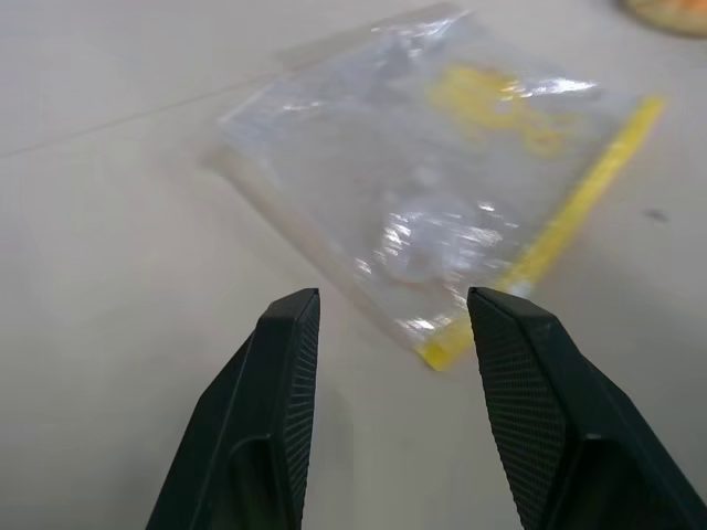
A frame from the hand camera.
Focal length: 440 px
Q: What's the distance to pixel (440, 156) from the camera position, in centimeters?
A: Roughly 21.7 cm.
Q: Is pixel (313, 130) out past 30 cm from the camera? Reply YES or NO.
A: NO
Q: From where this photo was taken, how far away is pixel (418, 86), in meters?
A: It's roughly 0.250 m from the lens.
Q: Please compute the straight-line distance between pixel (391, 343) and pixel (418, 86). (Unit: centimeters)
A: Looks like 16.3 cm.
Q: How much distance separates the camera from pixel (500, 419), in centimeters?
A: Its depth is about 8.0 cm.
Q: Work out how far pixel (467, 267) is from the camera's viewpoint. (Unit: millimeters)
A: Approximately 180 mm.
